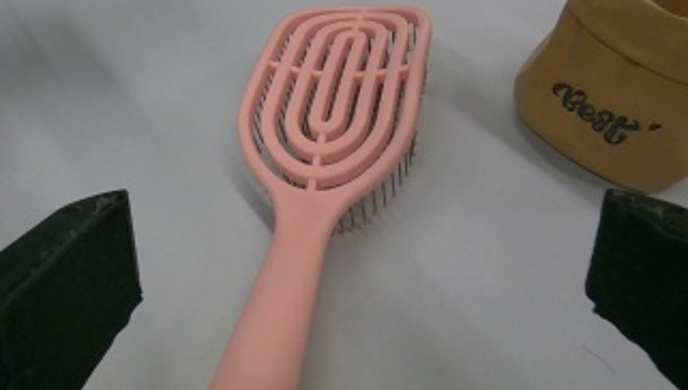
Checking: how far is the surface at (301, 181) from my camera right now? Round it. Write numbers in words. seven inches
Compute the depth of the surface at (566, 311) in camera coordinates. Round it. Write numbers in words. seven inches
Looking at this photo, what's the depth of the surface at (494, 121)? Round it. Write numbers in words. nine inches
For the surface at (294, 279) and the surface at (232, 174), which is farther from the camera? the surface at (232, 174)
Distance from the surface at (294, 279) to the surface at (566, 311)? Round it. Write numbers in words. four inches
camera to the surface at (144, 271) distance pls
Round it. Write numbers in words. seven inches
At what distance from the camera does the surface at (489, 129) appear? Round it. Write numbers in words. nine inches
